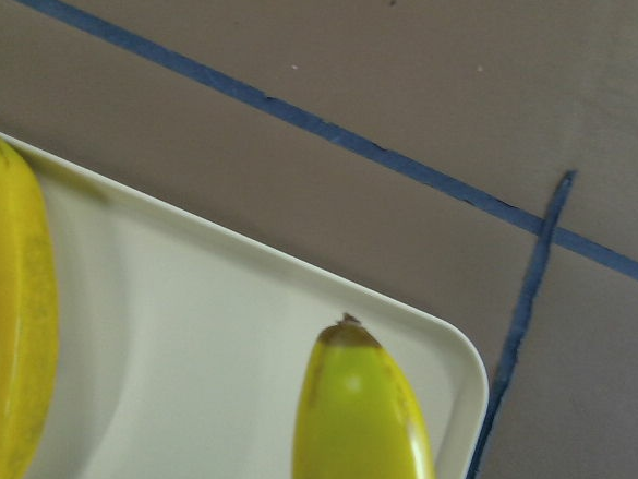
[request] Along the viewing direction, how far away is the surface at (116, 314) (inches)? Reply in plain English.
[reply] The camera is separated from the surface at (116, 314) by 9.4 inches.
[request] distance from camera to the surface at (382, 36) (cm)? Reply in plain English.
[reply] The range from the camera to the surface at (382, 36) is 28.2 centimeters.
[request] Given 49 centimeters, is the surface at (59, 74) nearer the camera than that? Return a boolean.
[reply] True
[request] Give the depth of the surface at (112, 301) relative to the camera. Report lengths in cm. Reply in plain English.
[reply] The distance between the lens and the surface at (112, 301) is 24.1 centimeters.
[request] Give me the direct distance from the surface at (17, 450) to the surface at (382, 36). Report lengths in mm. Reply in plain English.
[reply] Taking depth into account, the surface at (17, 450) and the surface at (382, 36) are 262 millimeters apart.
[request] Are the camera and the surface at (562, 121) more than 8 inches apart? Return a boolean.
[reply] True
